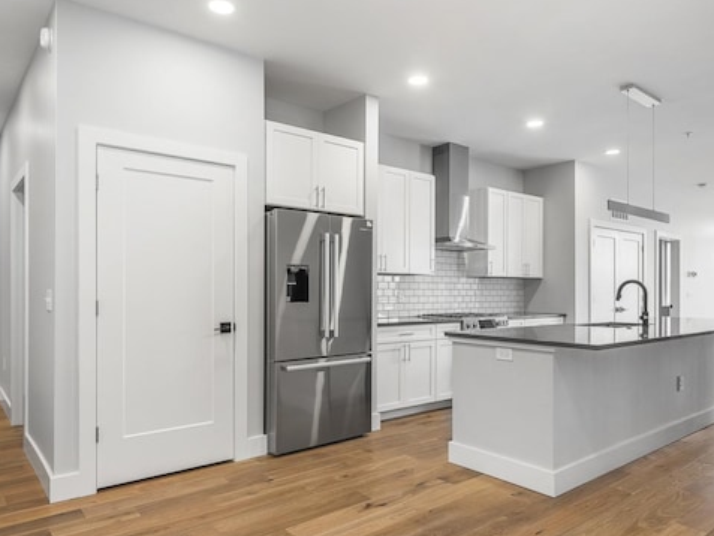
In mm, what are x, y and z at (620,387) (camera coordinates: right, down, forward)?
(1807, 818, 3534)

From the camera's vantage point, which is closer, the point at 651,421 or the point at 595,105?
the point at 651,421

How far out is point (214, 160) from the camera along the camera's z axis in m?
3.63

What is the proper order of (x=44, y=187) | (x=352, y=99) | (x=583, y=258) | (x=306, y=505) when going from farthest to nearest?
(x=583, y=258), (x=352, y=99), (x=44, y=187), (x=306, y=505)

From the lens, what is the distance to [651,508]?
280 cm

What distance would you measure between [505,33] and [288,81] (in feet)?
5.75

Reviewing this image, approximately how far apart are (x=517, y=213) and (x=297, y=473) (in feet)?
14.8

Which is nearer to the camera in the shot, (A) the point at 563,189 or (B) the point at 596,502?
(B) the point at 596,502

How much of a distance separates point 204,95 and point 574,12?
2388 millimetres

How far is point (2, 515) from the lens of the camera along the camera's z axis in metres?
2.80

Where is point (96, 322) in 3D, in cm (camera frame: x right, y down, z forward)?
(-154, 33, 315)

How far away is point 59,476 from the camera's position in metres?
2.98

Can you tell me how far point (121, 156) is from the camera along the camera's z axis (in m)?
3.29

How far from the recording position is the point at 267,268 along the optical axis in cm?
388

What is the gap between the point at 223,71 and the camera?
374cm

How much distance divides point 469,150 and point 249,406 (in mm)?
4034

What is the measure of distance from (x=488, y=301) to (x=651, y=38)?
3.78m

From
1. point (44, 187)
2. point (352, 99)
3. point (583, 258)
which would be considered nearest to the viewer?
point (44, 187)

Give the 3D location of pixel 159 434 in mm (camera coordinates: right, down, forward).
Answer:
(-1252, 1064, 3329)

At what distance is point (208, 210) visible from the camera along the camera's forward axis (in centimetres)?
361

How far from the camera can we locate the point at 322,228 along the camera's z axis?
4.07 m

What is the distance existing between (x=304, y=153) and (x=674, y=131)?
13.0ft

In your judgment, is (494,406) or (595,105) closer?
(494,406)
